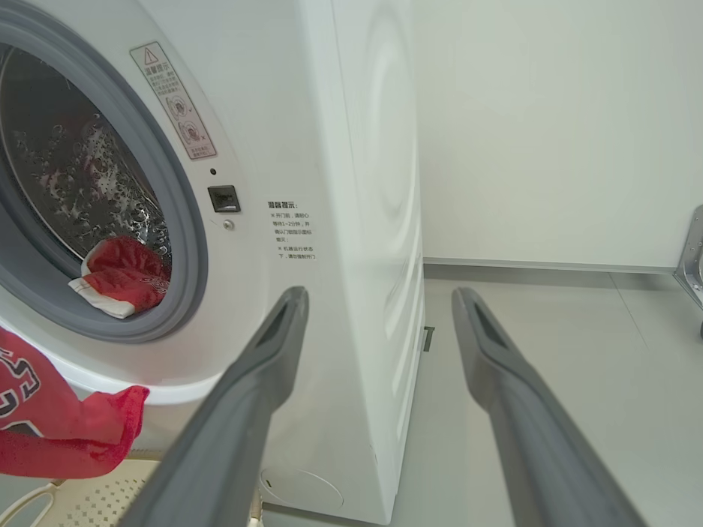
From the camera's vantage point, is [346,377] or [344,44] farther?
[346,377]

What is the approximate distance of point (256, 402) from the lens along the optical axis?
0.235ft

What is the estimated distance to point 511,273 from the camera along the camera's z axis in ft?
3.356

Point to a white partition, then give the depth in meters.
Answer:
[561,130], 0.761 meters

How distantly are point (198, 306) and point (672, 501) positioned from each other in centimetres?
66.3

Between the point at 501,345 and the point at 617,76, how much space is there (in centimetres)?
85.3

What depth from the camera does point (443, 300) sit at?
95.3cm

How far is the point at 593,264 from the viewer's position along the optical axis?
86.3 cm

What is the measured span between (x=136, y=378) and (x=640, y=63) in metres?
0.981

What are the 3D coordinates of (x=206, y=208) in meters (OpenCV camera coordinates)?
(-0.118, -0.044, 0.306)

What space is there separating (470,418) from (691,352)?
18.78 inches

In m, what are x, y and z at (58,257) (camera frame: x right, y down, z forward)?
(-0.369, -0.007, 0.468)

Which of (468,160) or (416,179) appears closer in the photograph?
(416,179)

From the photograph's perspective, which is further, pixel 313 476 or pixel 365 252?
pixel 313 476

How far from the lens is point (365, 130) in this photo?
330mm

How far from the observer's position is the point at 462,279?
1030 mm

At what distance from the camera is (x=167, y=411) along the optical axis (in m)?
0.433

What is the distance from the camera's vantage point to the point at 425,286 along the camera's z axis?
3.368 feet
